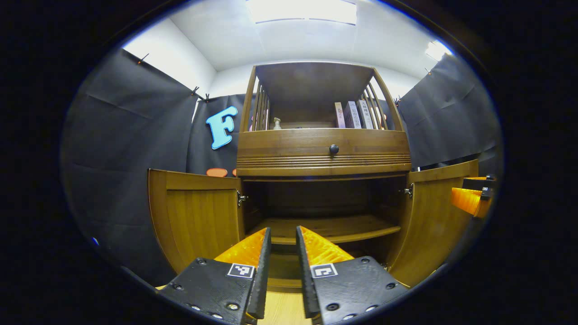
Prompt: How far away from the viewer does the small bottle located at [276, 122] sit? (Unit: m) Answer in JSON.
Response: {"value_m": 0.712}

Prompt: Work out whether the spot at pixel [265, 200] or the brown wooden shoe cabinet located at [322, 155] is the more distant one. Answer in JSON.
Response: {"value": "spot at pixel [265, 200]"}

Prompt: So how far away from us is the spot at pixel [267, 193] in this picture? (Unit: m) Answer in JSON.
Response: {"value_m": 0.684}

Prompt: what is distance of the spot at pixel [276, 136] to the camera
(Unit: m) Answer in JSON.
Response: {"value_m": 0.386}

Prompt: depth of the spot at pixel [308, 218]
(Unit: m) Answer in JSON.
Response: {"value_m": 0.631}

